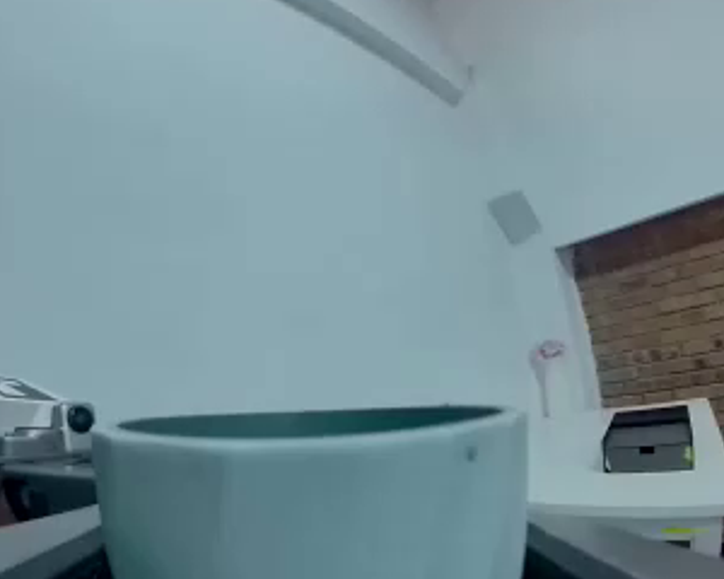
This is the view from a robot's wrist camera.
Prompt: For my depth test, please say which of point 469,44 and point 136,389 is the farther object.
(A) point 469,44 (B) point 136,389
Response: A

Prompt: Compute the depth of point 428,182 in camera coordinates.
(A) 23.1 cm (B) 10.6 cm (C) 50.3 cm (D) 109.4 cm
Response: D

Prompt: Depth to point 355,27, please.
(A) 181.2 cm (B) 101.4 cm
Response: B

Prompt: Give the depth of point 100,394 relative to the camera.
(A) 38.7 cm (B) 69.6 cm (C) 12.0 cm (D) 21.5 cm
Response: A

